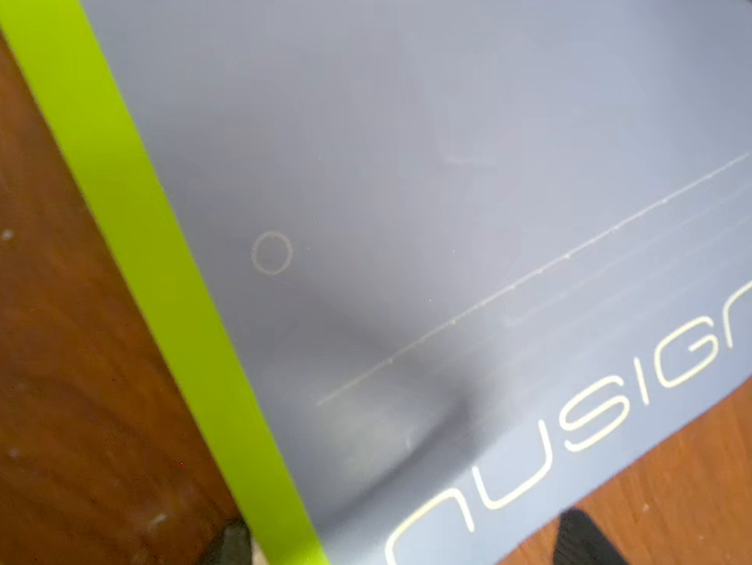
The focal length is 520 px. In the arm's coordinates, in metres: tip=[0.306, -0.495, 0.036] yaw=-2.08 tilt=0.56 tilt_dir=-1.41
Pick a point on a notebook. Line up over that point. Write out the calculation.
Notebook: pixel (444, 118)
Where the gripper would land: (385, 481)
Gap right in the picture: about 0.011 m
Gap up in the picture: about 0.068 m
Picture right, in the arm's axes = (cos(yaw), sin(yaw)) = (cos(-2.08), sin(-2.08)) = (-0.487, -0.873)
Picture up, in the arm's axes = (-sin(yaw), cos(yaw)) = (0.873, -0.487)
Move = gap right * picture right + gap up * picture up = 0.011 * (-0.487, -0.873) + 0.068 * (0.873, -0.487) = (0.054, -0.043) m
Goal = tip + move = (0.306, -0.495) + (0.054, -0.043) = (0.360, -0.538) m
Distance to move = sqrt(0.054^2 + (-0.043)^2) = 0.069 m
Lined up already (within 0.02 m)? 0.069 >= 0.02, so no
